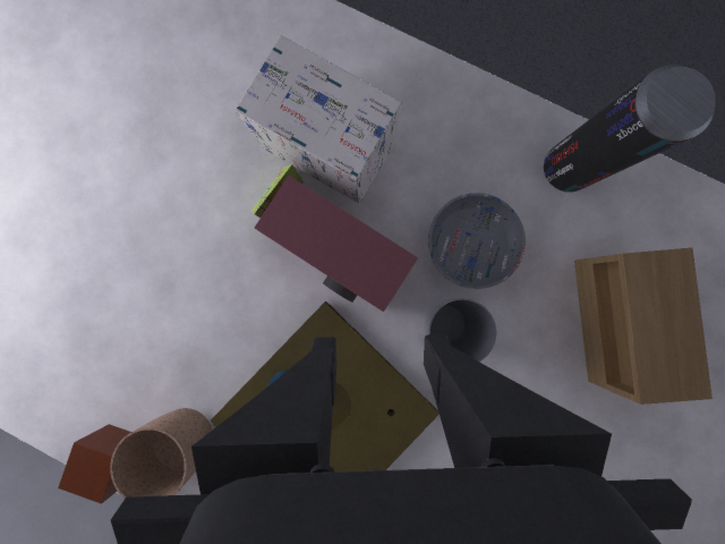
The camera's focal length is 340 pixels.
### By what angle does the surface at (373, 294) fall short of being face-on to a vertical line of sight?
0 deg

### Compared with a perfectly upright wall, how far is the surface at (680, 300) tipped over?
90 deg

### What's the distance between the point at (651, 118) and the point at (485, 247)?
0.163 meters

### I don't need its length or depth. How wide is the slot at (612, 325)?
0.034 meters

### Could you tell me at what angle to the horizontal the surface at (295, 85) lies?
0 deg

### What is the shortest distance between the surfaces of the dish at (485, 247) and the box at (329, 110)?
0.075 meters

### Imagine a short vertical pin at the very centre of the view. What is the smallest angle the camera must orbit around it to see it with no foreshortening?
87 deg

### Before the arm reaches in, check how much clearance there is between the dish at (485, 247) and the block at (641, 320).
0.060 meters

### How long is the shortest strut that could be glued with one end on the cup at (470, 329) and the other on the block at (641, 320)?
0.111 meters

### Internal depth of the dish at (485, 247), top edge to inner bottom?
0.015 meters

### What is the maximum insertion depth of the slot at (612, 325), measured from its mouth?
0.013 meters

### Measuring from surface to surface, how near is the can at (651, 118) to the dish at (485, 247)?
0.054 meters

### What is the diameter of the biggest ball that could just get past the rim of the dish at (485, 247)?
0.091 meters

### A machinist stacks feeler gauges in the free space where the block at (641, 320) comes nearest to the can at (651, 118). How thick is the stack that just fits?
0.070 meters

